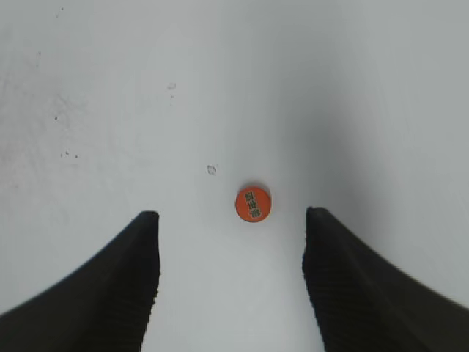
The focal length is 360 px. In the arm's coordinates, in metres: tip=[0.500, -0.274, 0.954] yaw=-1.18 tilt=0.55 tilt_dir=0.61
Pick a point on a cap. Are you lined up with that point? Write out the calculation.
Cap: pixel (253, 203)
Spot straight below the gripper: (255, 217)
Offset right in the image: about -0.002 m
Offset up in the image: about 0.011 m
Image right, in the arm's axes = (cos(yaw), sin(yaw)) = (cos(-1.18), sin(-1.18)) = (0.381, -0.925)
Image up, in the arm's axes = (-sin(yaw), cos(yaw)) = (0.925, 0.381)
Move = offset right * image right + offset up * image up = -0.002 * (0.381, -0.925) + 0.011 * (0.925, 0.381) = (0.009, 0.006) m
New position = tip + move = (0.500, -0.274) + (0.009, 0.006) = (0.509, -0.268) m
Distance to move = sqrt(0.009^2 + 0.006^2) = 0.011 m
Lined up (within 0.02 m)? 0.011 < 0.02, so yes
